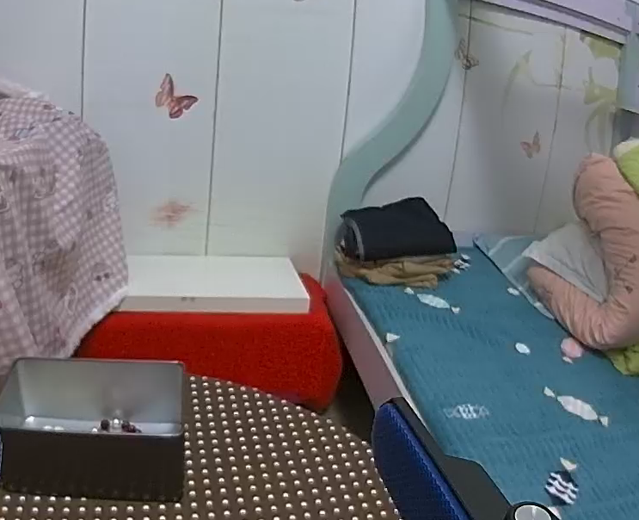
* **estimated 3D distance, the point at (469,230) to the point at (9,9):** 5.5 ft
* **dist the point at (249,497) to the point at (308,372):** 3.7 ft
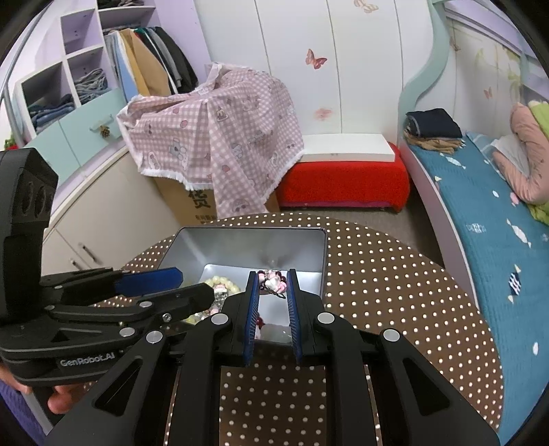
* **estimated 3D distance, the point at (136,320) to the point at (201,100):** 2.2 ft
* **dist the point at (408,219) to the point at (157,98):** 4.9 ft
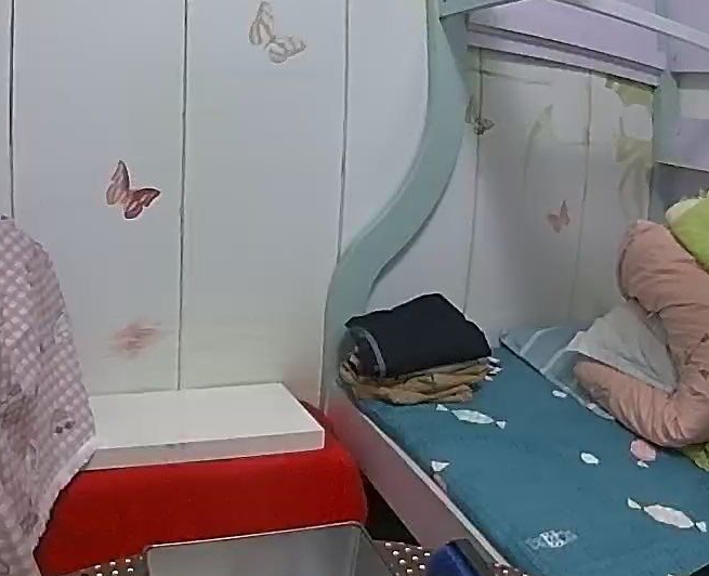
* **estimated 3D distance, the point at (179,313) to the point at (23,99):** 2.1 ft
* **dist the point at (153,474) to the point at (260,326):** 1.8 ft
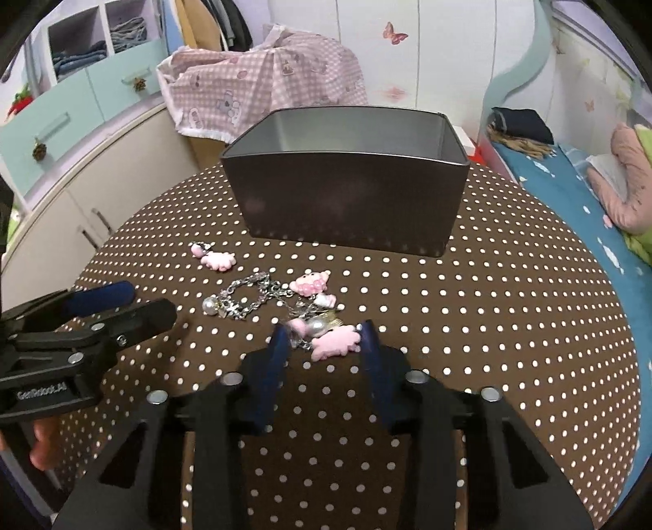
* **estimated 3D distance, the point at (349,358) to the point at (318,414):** 0.1 ft
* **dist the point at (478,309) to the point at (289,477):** 0.4 ft
